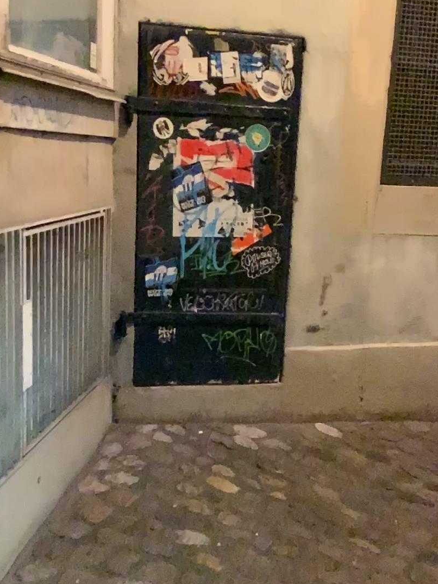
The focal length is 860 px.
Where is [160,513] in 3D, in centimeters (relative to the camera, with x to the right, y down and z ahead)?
(-17, 66, 254)

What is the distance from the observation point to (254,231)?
3.16 meters

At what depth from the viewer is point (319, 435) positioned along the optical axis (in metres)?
3.23

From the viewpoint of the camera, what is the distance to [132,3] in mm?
2925

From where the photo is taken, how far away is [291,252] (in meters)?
3.22

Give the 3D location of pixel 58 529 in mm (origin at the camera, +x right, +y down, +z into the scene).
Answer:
(-444, 657, 2379)

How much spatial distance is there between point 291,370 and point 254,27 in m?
1.26

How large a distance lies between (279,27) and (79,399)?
146cm

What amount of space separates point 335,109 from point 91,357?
1.26m

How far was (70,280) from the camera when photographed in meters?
2.59

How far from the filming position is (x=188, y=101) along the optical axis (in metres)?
3.03

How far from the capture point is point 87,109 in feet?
8.66

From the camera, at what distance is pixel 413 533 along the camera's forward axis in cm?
251

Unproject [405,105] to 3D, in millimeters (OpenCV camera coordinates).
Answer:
(714, -715, 3314)

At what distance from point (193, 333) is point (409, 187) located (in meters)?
1.03

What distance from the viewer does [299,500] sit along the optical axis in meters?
2.68
